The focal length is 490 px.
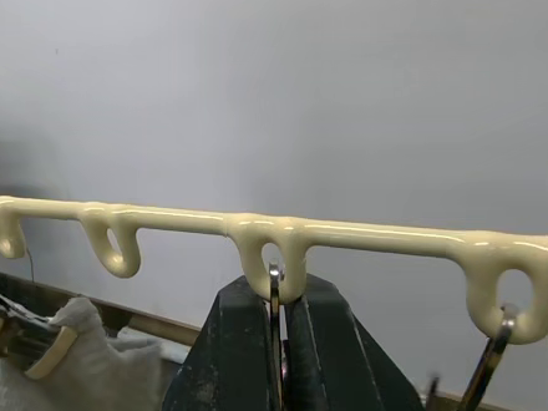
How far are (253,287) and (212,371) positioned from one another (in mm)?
23

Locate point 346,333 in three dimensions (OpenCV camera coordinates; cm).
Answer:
(1.1, 2.0, 7.6)

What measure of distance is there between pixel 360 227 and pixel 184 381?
0.140 ft

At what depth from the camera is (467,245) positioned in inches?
3.28

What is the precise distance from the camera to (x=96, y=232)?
104mm

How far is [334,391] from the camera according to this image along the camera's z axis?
64 mm

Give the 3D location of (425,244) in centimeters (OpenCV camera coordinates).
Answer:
(2.6, 0.7, 8.6)

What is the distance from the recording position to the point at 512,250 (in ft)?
0.268

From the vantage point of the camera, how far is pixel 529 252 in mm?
81

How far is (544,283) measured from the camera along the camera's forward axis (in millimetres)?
82

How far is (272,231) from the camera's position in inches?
3.51

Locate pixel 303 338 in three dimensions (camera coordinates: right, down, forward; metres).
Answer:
(0.005, 0.021, 0.077)

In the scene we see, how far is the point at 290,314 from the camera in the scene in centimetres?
8.7

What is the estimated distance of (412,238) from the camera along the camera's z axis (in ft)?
0.284
